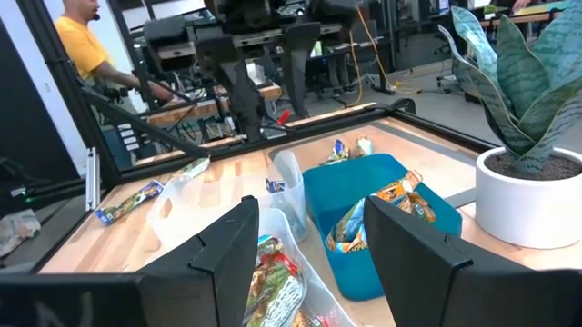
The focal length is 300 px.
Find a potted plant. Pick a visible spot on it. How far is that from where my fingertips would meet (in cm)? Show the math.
Where the fingertips would meet: pixel (318, 214), depth ≈ 10.9 cm
Potted plant: pixel (524, 80), depth ≈ 26.6 cm
Forward = object depth - fingertip depth = 26.6 - 10.9 = 15.7 cm
Right of the fingertips ≈ 20.3 cm
Down from the fingertips ≈ -9.4 cm
Total distance = sqrt(forward^2 + right^2 + down^2) = sqrt(15.7^2 + 20.3^2 + (-9.4)^2) = 27.3 cm
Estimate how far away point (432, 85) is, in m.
4.046
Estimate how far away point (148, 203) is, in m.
0.596
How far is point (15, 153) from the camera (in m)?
2.722
